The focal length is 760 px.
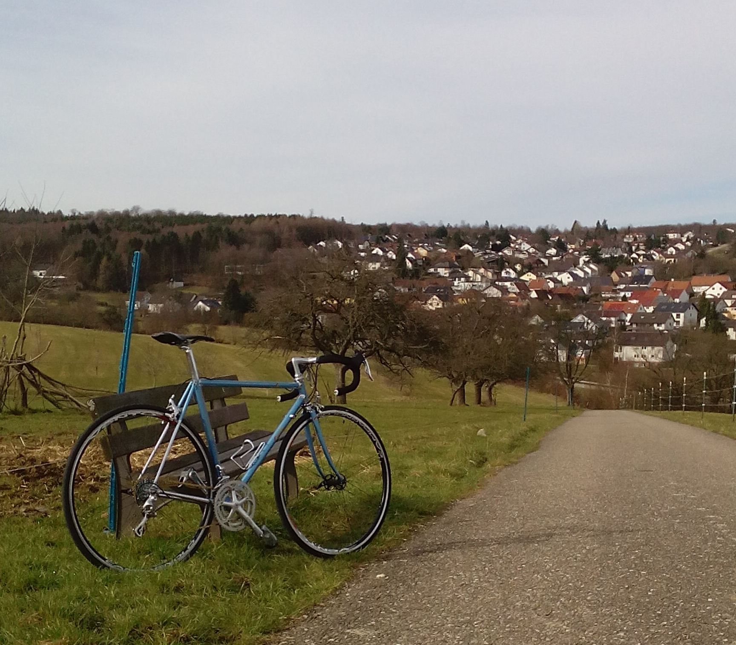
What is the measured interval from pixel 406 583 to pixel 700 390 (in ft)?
197

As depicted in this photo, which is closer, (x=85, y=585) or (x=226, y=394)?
(x=85, y=585)

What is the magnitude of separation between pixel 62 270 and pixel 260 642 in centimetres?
2707

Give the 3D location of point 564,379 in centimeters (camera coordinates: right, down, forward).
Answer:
(1747, 505, 6769)

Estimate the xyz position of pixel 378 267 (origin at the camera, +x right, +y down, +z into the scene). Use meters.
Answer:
(0.61, -3.11, 42.91)

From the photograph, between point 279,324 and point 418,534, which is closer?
point 418,534

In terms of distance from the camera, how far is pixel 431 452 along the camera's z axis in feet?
40.2

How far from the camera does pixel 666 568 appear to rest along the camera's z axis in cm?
450

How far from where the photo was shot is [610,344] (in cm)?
7906

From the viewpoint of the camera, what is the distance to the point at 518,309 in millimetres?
67500

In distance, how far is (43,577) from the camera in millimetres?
4375

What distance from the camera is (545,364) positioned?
6141cm

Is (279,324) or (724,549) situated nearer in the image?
(724,549)

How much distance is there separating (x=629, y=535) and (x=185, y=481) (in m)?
3.11

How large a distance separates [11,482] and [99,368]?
49354 millimetres

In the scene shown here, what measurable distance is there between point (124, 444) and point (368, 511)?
200 centimetres

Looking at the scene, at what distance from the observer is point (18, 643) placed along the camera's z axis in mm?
3309

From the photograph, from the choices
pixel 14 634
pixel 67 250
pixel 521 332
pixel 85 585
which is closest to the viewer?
pixel 14 634

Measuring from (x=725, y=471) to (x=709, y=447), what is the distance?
4.68 meters

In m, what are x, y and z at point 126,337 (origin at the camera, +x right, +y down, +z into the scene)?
(-1.71, 0.10, 5.40)

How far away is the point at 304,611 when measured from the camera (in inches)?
153

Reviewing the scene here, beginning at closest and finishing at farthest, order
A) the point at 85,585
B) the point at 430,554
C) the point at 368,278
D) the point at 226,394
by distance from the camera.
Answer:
the point at 85,585 → the point at 430,554 → the point at 226,394 → the point at 368,278

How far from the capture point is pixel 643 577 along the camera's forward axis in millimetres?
4328
